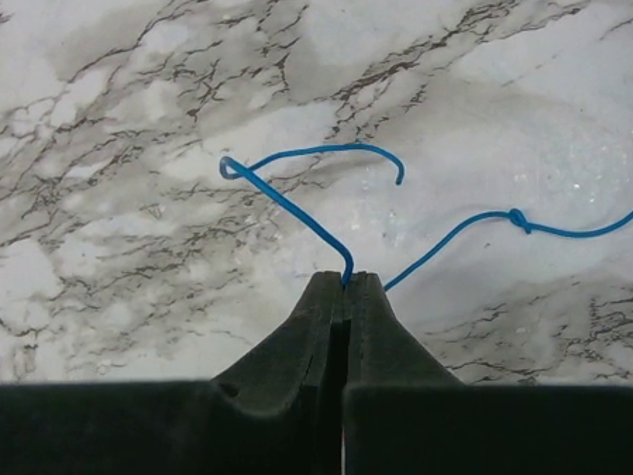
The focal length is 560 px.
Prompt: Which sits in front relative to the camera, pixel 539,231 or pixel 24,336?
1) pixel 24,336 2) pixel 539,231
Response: 2

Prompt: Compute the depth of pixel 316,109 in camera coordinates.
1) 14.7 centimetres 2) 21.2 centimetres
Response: 2

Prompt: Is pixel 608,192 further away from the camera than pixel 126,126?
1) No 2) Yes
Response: 1

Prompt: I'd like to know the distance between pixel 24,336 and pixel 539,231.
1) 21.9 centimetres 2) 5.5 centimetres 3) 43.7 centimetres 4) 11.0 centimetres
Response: 1

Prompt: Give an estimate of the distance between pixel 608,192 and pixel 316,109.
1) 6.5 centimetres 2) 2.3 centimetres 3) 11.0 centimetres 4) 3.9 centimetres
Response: 3

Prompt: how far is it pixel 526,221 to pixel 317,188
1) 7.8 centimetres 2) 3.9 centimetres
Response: 1

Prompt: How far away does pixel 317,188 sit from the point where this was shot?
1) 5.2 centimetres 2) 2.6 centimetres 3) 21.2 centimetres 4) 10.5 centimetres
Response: 3

